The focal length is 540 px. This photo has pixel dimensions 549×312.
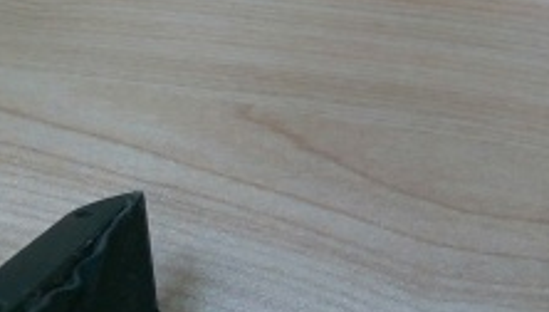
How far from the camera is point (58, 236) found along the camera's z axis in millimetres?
75

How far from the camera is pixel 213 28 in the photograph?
13.3cm

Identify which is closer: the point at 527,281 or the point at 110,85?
the point at 527,281

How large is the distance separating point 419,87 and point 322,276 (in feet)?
0.159

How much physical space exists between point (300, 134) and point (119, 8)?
0.192 feet

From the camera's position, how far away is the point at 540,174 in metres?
0.104

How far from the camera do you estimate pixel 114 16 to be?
138mm

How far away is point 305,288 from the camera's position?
0.321 feet

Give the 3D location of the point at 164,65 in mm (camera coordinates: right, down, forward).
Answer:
(-25, -21, 129)

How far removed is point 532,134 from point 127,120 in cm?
8.7

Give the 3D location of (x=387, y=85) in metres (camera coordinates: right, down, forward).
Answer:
(0.025, -0.016, 0.119)

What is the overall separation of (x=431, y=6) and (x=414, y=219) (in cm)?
5.8

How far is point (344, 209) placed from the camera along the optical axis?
10.5 centimetres

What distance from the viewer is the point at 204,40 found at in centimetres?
13.1

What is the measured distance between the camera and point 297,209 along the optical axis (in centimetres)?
10.6

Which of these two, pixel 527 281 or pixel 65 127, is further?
pixel 65 127

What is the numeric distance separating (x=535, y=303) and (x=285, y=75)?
0.071 m

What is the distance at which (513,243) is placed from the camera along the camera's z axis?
3.83 inches

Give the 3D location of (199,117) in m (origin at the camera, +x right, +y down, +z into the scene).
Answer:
(-0.016, -0.008, 0.120)

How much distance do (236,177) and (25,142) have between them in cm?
4.6
